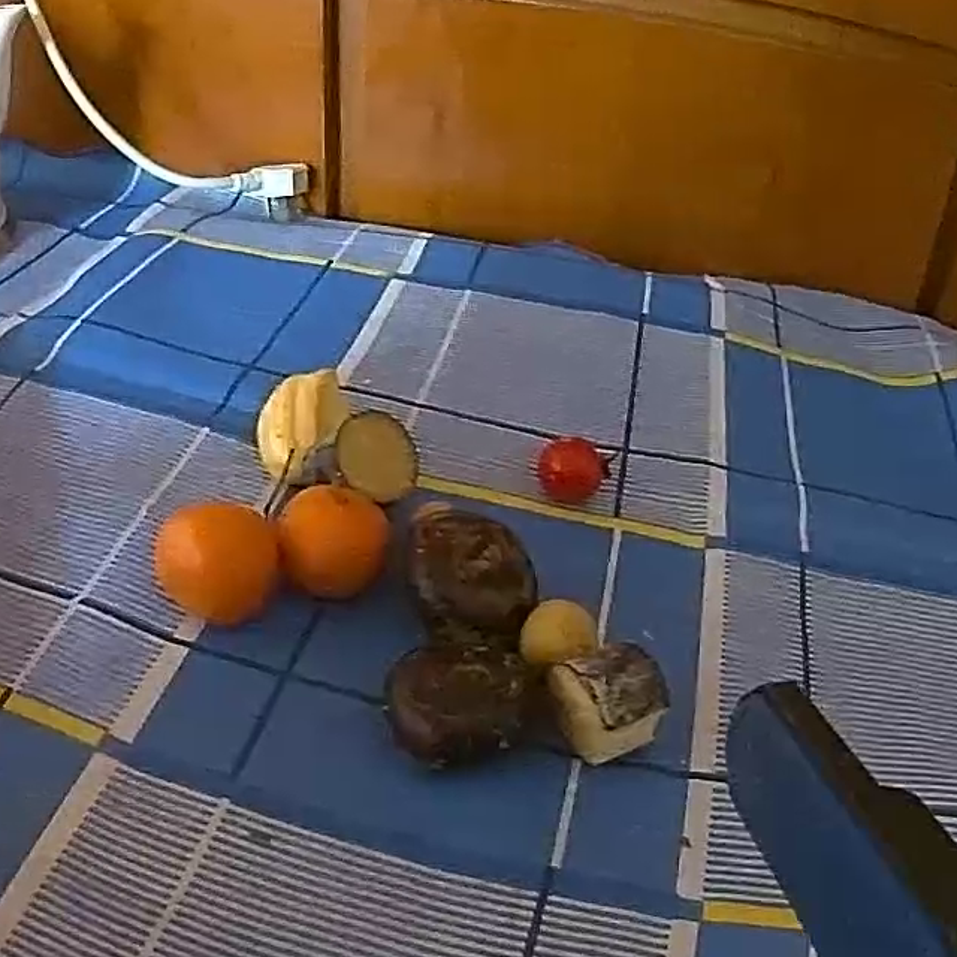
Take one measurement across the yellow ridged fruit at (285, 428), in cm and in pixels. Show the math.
Actual size ≈ 4.5 cm
Opposite edges: (258, 456), (337, 378)
Size in the image = √((337 - 258)² + (456 - 378)²) = 111 px
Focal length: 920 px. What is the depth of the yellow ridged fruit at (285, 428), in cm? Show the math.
Depth = focal length × actual size / size in the image = 920 × 4.5 / 111 = 37.3 cm
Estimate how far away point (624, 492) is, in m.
0.362
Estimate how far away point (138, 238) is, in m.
0.534
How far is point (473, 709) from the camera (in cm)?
25.3
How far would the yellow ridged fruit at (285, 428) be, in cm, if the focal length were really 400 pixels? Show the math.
Depth = focal length × actual size / size in the image = 400 × 4.5 / 111 = 16.2 cm
